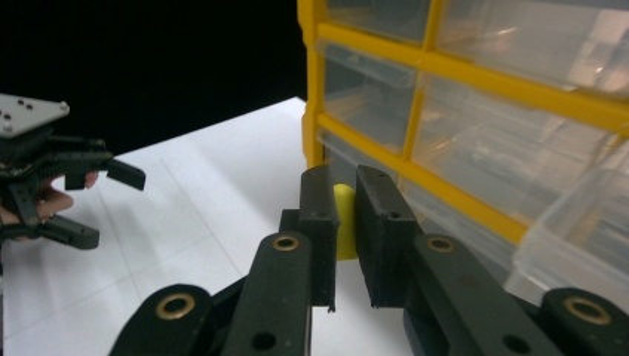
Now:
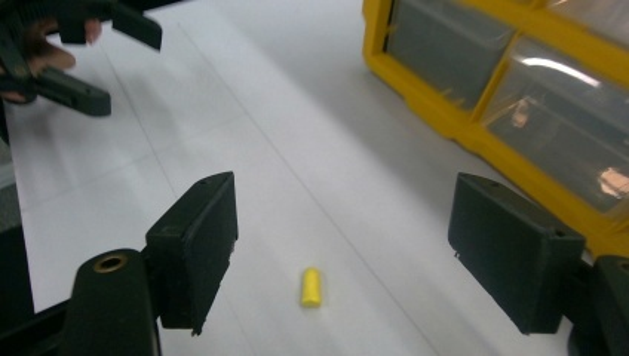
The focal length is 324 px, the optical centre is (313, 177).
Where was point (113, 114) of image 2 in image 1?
[100, 245]
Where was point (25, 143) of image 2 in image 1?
[18, 273]
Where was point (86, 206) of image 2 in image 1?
[66, 329]
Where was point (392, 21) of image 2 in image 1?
[325, 157]
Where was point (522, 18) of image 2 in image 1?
[399, 164]
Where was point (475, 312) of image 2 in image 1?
out of view
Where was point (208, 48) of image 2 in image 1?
[184, 179]
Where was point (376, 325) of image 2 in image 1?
out of view
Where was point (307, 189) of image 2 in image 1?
hidden
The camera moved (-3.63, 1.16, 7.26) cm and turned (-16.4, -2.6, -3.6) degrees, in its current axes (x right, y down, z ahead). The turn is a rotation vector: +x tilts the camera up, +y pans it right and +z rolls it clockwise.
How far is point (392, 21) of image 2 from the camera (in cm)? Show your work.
In image 1: (325, 157)
Lens distortion: small
Corrected for the turn = (325, 157) rotated by (16.4, 2.6, 3.6) degrees = (345, 61)
Shift in x = 345 - 392 = -47 px
Pixels from centre = 345 - 313 = 32 px
Depth = (focal length * move right - pixels from centre * move ahead) / shift = (324 * (-3.63) - 32 * 7.26) / (-47) = (-1176.12 - 232.32) / (-47) = -1408.44 / (-47) = 30.0 cm
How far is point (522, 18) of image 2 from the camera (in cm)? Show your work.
In image 1: (399, 164)
Lens distortion: small
Corrected for the turn = (399, 164) rotated by (16.4, 2.6, 3.6) degrees = (424, 73)
Shift in x = 424 - 522 = -98 px
Pixels from centre = 424 - 313 = 111 px
Depth = (focal length * move right - pixels from centre * move ahead) / shift = (324 * (-3.63) - 111 * 7.26) / (-98) = (-1176.12 - 805.86) / (-98) = -1981.98 / (-98) = 20.2 cm
